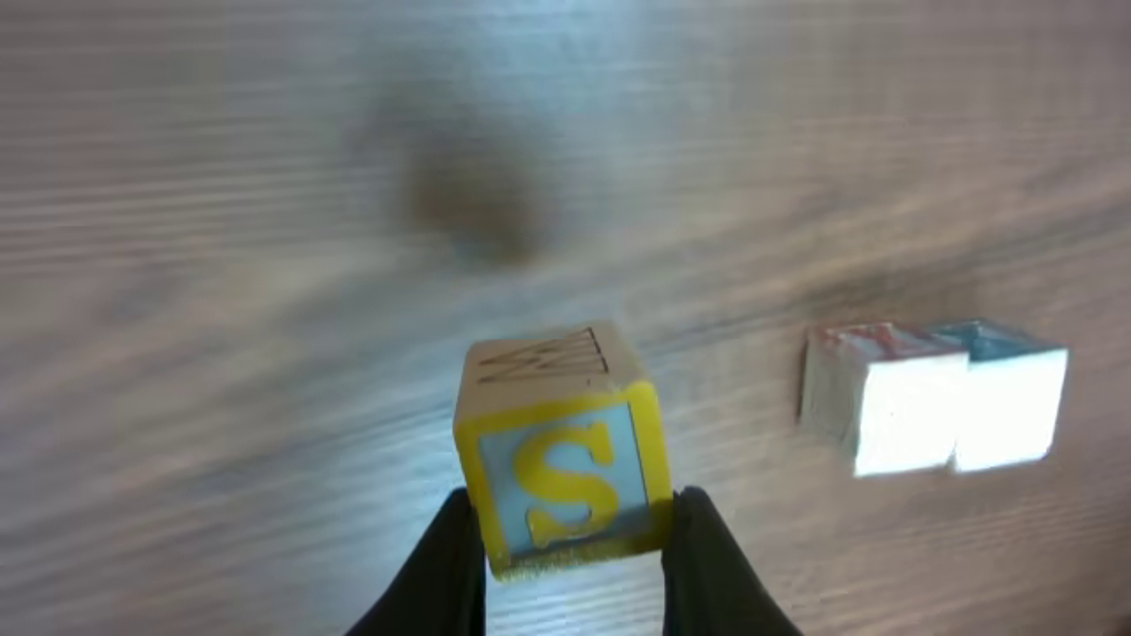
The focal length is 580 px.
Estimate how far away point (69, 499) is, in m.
0.151
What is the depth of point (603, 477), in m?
0.083
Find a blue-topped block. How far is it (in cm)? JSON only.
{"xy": [1018, 363], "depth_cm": 15.0}
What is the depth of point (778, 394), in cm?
17.5
